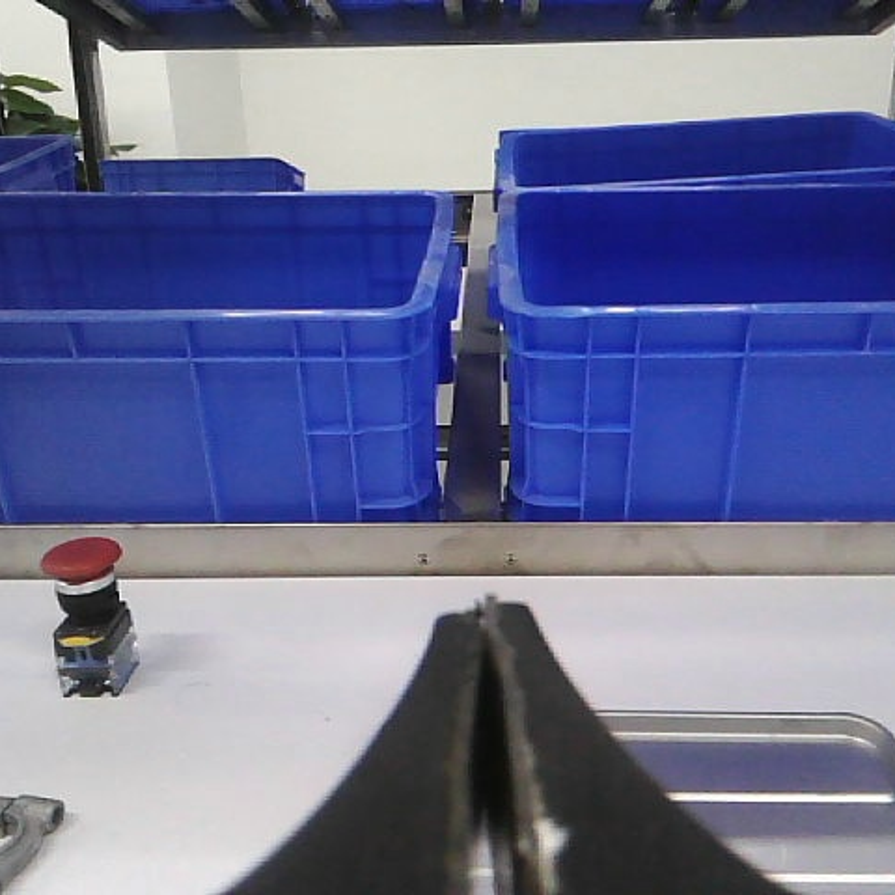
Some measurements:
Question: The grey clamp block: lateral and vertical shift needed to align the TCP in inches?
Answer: left by 7.4; down by 8.4

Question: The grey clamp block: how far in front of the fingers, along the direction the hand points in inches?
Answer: 7.9

